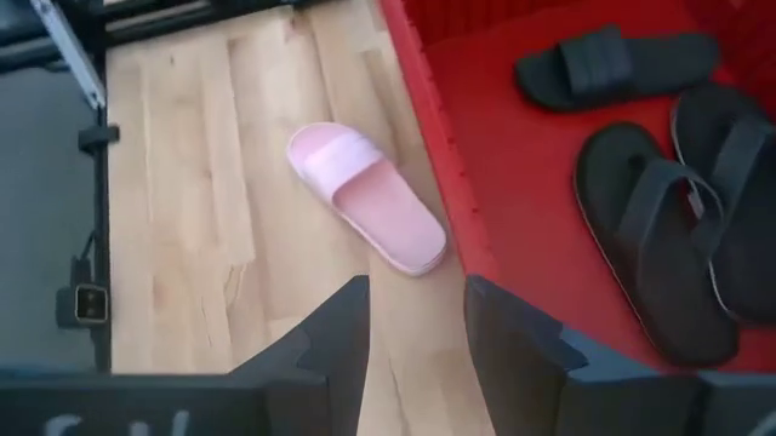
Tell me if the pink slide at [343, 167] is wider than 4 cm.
Yes.
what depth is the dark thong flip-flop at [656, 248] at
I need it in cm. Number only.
42.8
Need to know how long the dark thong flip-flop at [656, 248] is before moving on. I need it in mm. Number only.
277
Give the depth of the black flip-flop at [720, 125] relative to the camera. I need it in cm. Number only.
45.6
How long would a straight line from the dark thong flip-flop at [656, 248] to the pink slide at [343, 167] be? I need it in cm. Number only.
36.1
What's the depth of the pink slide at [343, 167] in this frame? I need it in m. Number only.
0.471
